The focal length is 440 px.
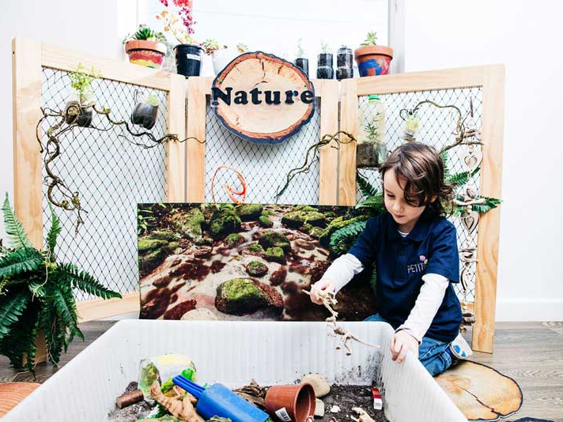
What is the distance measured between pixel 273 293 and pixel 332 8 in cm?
180

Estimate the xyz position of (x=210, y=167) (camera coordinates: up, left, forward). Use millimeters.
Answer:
(245, 395, 2462)

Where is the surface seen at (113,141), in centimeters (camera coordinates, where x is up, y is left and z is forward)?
(36, 88, 232)

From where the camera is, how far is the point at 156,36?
2.40m

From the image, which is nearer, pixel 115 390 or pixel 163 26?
pixel 115 390

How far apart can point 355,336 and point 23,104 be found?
1584mm

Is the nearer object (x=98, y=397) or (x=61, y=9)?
(x=98, y=397)

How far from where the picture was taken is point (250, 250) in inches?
77.4

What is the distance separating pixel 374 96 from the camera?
2.14 m

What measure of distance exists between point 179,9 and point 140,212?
1.37 meters

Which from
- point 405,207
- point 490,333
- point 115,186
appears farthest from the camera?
point 115,186

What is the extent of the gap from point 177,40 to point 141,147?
0.68 meters

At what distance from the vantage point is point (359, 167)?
87.6 inches

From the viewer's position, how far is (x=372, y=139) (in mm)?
2171

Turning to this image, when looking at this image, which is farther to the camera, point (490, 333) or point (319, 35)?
point (319, 35)

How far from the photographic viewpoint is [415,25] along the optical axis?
2.33m

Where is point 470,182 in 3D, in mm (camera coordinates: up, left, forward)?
(131, -885, 2022)

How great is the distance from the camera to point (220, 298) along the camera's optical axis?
6.38ft

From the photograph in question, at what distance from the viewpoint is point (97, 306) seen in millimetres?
2071

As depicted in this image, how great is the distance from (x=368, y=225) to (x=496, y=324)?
118 cm

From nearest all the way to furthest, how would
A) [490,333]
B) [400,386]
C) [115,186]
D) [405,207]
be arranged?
1. [400,386]
2. [405,207]
3. [490,333]
4. [115,186]

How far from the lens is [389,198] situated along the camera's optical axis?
152 cm

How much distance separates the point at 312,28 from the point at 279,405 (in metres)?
2.20
